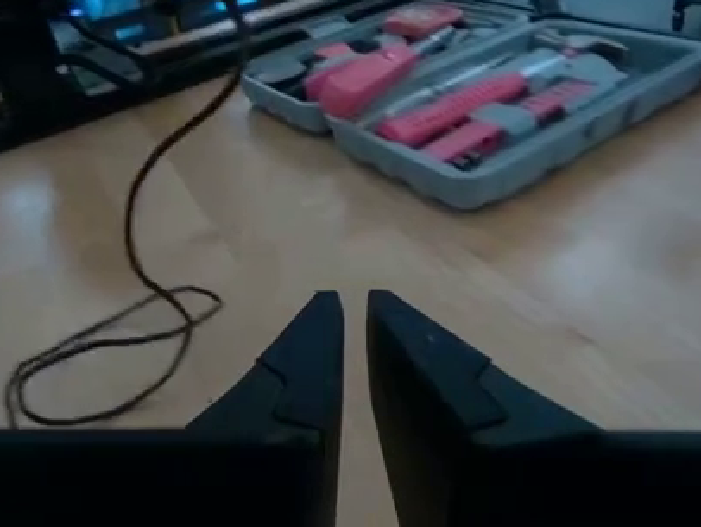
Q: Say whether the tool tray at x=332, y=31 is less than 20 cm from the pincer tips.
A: No.
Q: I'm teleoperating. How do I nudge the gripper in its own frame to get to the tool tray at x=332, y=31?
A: Right: 1.5 cm, up: 3.6 cm, forward: 39.6 cm.
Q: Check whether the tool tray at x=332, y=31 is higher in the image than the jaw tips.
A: Yes.
